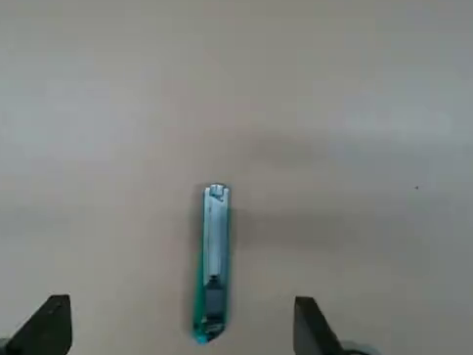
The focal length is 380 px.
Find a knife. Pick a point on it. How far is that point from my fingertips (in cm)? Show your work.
Where the fingertips would meet: at (184, 302), depth ≈ 15.6 cm
Knife: at (213, 264), depth ≈ 38.6 cm
Ahead = object depth − fingertip depth = 38.6 − 15.6 = 23.0 cm
Right of the fingertips ≈ 1.7 cm
Down from the fingertips ≈ 3.6 cm
Total distance = √(ahead² + right² + down²) = √(23.0² + 1.7² + 3.6²) = 23.3 cm
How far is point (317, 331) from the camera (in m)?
0.11
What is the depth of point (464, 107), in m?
0.39
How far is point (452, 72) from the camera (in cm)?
38.1
